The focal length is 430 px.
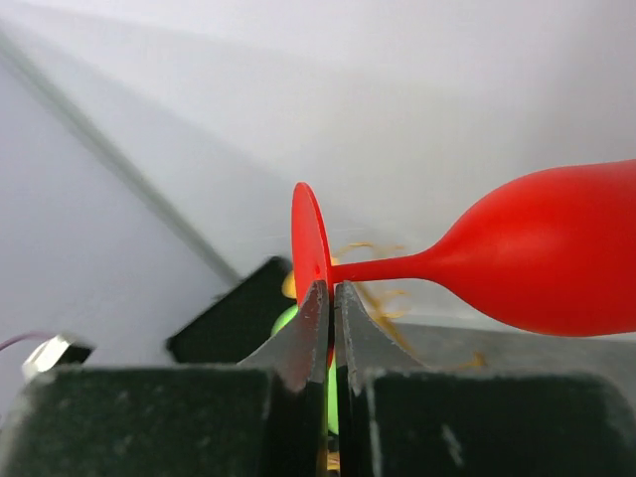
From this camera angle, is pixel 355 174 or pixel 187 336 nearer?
pixel 355 174

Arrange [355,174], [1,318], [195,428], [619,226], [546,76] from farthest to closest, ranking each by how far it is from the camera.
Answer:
[1,318], [355,174], [546,76], [619,226], [195,428]

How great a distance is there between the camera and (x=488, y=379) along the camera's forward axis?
0.033m

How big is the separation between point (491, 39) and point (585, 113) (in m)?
0.129

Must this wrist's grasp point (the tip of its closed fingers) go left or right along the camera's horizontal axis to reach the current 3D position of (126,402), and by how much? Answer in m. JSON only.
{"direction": "left", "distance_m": 0.020}

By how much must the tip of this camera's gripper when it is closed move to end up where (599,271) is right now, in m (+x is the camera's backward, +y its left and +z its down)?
(0.011, -0.089, -0.006)

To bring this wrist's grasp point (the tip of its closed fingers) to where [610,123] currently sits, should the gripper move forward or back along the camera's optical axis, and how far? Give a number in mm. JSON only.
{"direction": "forward", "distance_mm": 287}

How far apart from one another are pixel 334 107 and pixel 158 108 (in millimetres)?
377

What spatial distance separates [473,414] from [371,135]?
60.4 centimetres

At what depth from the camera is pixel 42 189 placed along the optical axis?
2.890ft

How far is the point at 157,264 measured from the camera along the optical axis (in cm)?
104.0

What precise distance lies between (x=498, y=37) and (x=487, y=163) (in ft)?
0.537

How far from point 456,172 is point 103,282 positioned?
776mm

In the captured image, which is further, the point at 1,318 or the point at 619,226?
the point at 1,318

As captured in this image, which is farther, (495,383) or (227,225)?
(227,225)

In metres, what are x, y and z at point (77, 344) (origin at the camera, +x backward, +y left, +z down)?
(-0.482, 0.264, 0.116)

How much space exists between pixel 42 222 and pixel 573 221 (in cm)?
97.2

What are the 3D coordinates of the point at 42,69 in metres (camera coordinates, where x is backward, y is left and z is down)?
(-0.891, 0.557, -0.343)

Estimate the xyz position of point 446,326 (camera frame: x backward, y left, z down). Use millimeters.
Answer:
(-814, -248, 169)

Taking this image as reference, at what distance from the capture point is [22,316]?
2.771 feet

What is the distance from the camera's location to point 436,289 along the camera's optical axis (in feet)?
2.622

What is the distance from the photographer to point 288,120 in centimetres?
66.6

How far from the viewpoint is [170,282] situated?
41.67 inches

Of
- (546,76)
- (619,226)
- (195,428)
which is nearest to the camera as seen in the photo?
(195,428)

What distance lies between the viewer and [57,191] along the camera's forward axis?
899 millimetres

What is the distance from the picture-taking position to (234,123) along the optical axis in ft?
2.404

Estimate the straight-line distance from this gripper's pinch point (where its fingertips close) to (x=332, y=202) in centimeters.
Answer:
61.9
